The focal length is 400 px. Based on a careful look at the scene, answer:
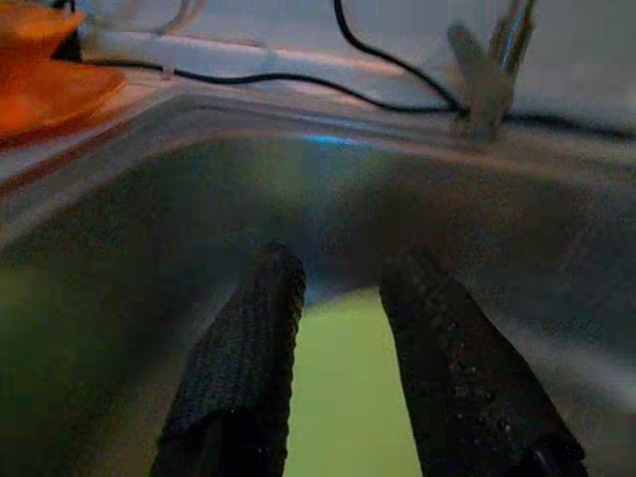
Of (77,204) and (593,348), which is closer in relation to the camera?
(77,204)

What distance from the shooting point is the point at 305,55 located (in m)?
0.372

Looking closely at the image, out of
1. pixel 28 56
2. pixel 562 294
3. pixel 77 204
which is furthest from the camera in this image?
pixel 562 294

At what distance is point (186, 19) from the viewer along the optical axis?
0.377 meters

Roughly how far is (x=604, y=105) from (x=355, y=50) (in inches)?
8.94

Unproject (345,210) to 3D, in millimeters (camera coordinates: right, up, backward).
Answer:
(24, 22, -330)

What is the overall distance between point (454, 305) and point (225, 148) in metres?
0.256

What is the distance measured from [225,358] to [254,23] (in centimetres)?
37.8

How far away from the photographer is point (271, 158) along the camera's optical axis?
1.021 feet

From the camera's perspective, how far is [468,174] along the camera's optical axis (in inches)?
11.97

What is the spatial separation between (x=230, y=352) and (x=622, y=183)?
334 millimetres

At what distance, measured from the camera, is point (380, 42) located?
0.352m

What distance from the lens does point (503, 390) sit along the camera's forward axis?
5.8 cm

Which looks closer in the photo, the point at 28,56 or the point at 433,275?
the point at 433,275

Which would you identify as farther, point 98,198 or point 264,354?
point 98,198

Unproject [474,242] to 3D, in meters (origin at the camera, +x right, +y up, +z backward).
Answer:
(0.131, -0.005, -0.329)

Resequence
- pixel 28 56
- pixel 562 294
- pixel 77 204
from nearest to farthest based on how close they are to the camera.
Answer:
1. pixel 77 204
2. pixel 28 56
3. pixel 562 294

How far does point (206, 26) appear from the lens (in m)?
0.377

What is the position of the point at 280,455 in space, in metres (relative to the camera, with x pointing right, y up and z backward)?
(-0.005, -0.034, -0.061)

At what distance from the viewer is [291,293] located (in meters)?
0.081

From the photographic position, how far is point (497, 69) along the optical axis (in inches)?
10.88

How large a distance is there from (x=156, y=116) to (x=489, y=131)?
0.860 feet

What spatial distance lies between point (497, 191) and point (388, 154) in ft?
0.293
